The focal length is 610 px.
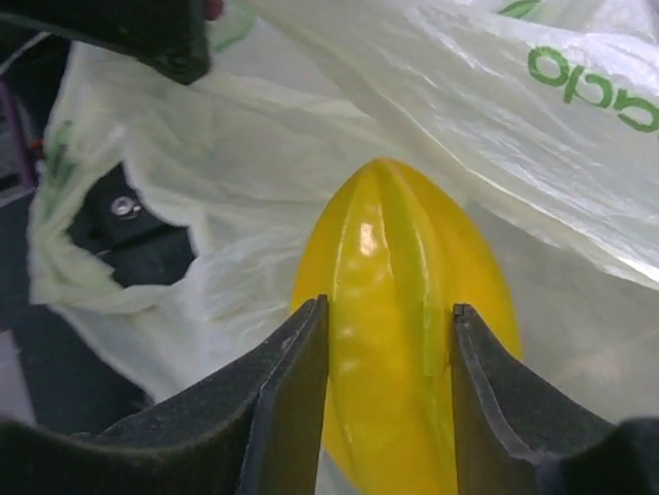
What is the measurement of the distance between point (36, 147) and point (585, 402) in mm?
309

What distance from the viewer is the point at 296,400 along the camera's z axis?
10.5cm

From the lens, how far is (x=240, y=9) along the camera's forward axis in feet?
0.61

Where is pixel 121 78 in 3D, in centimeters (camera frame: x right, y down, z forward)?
(-6.4, -5.3, 19.9)

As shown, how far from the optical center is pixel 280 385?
0.309 ft

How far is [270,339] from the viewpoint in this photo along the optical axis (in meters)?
0.12

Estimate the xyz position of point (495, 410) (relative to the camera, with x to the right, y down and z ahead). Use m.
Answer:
(0.022, 0.022, 0.079)

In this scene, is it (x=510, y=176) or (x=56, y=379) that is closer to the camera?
(x=510, y=176)

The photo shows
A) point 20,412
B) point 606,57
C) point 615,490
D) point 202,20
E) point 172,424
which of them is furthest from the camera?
point 20,412

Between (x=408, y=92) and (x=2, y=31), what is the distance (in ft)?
0.56

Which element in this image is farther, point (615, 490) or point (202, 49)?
point (202, 49)

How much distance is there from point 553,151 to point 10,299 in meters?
0.29

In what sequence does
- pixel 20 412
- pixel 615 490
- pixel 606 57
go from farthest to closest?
1. pixel 20 412
2. pixel 606 57
3. pixel 615 490

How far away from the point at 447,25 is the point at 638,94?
1.86 inches

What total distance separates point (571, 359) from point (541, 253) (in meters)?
0.06

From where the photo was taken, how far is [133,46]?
18.8 centimetres

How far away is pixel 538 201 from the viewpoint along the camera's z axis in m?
0.14

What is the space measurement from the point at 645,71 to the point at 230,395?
0.366 feet

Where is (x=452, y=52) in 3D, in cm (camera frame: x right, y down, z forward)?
(3.0, -4.7, 14.3)

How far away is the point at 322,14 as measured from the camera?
0.16 meters

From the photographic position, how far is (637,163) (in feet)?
0.43

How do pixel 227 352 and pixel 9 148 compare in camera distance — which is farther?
pixel 9 148

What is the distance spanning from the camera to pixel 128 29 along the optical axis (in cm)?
18.2
